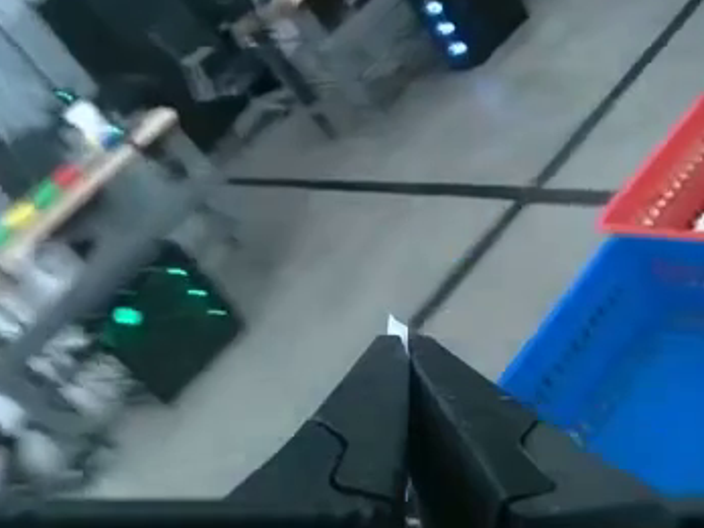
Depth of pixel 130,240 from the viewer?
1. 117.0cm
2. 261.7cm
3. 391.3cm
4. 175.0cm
2
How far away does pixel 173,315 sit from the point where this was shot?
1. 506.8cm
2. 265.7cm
2
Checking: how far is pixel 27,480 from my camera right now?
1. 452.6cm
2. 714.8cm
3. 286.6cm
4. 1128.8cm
3
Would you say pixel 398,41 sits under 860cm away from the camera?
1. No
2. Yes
2
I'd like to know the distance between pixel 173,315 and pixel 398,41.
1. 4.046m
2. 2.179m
2
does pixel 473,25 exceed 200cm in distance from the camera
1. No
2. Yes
2
